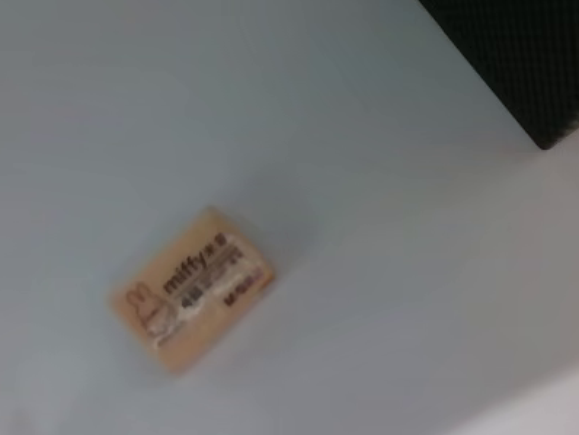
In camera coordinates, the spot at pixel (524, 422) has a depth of 19.4 cm.
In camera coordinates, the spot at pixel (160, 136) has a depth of 21.2 cm.
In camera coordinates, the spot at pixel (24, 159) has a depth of 21.1 cm.
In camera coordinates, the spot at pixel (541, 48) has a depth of 17.9 cm.
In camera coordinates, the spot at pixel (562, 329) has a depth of 19.9 cm.
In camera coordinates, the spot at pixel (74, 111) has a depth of 21.4 cm.
